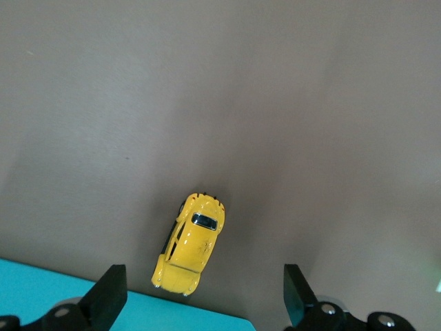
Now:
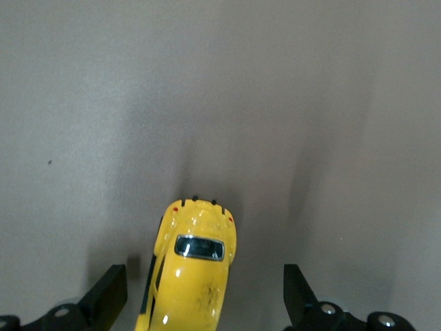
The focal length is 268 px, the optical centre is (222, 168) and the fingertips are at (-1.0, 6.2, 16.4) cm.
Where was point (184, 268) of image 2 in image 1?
[194, 230]
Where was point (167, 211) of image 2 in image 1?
[189, 198]
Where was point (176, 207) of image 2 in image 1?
[194, 197]
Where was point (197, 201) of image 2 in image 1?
[206, 196]
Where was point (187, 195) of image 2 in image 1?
[201, 190]
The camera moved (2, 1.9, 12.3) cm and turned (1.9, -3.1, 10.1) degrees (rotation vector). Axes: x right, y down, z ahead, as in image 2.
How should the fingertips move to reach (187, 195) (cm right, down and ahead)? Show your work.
In image 1: (201, 190)
Lens distortion: small
Corrected for the turn = (201, 190) rotated by (-1.9, 3.1, -10.1) degrees = (220, 201)
Disparity in x = 220 - 187 = 33 px
Pixels from centre = 220 - 222 = -2 px
Depth = (focal length · move right - pixels from centre · move ahead) / disparity = (268 · 2 - (-2) · 12.3) / 33 = (536 - (-24.6)) / 33 = 560.6 / 33 = 17.0 cm
Right of the camera = (x - centre x) · depth / focal length = (187 - 222) · 17.0 / 268 = -2.2 cm
Down from the camera = (y - centre y) · depth / focal length = (195 - 168) · 17.0 / 268 = 1.7 cm
From the fingertips = (right, down, depth) - fingertips = (-2.2, 1.7, 17.0) - (-1.0, 6.2, 16.4) = (-1.2, -4.5, 0.6) cm
Between the fingers? no
